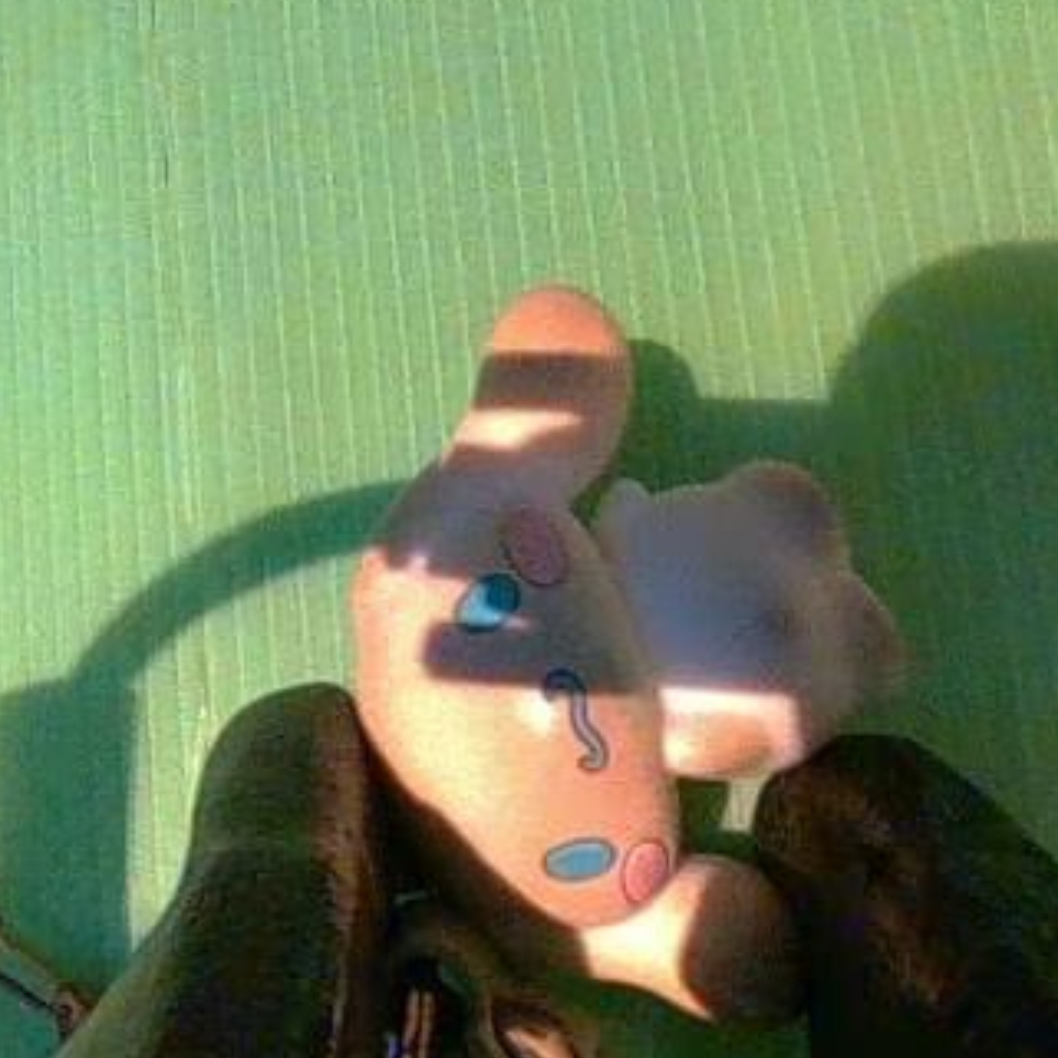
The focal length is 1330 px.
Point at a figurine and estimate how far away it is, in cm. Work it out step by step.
Pixel: (548, 674)
Opposite edges: (358, 570), (846, 719)
Apparent span = sqrt((846 - 358)^2 + (719 - 570)^2) = 510 px
Real span ≈ 3.6 cm
Depth = focal length * real span / apparent span = 1330 * 3.6 / 510 = 9.4 cm
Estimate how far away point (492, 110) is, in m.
0.124
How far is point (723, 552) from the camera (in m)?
0.095
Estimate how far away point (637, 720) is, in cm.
9.1
